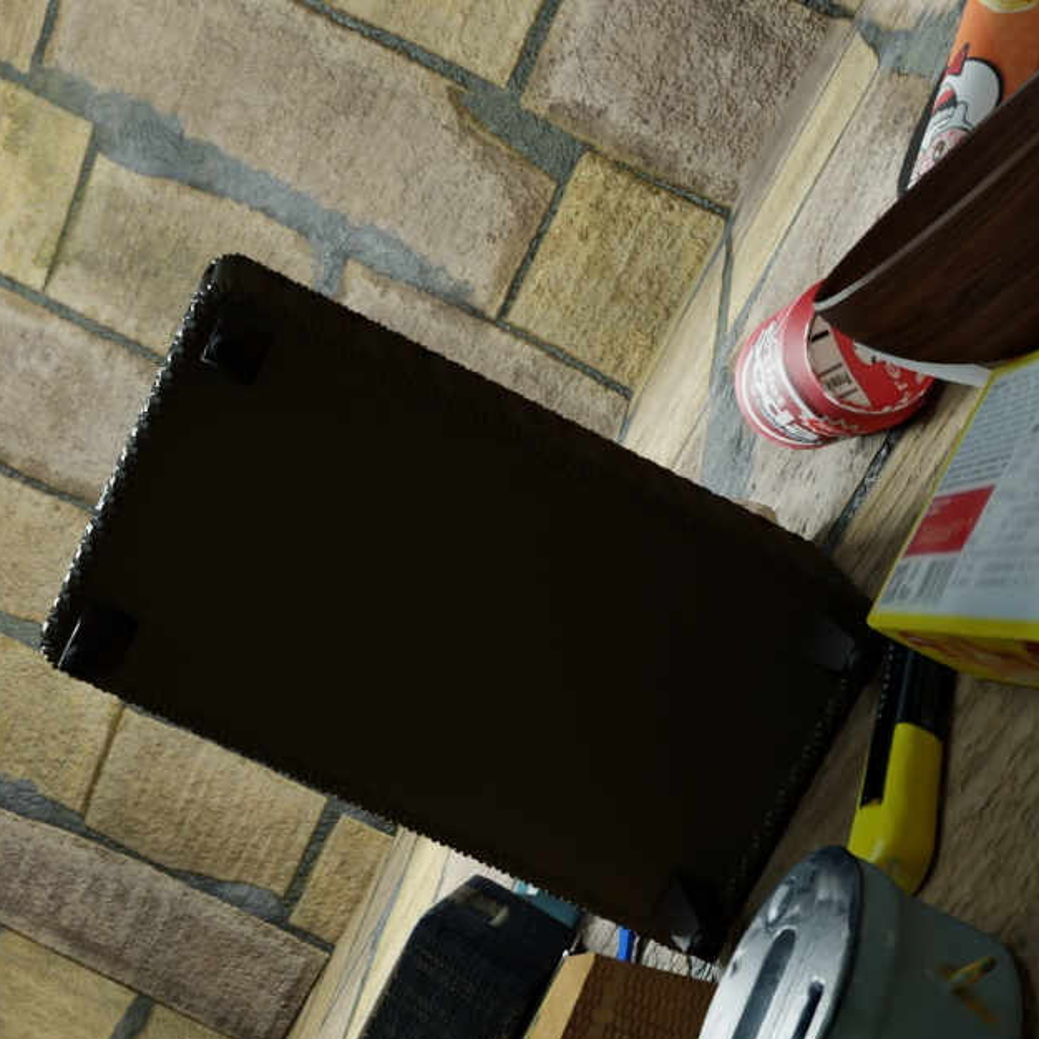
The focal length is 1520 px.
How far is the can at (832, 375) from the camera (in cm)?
74.6
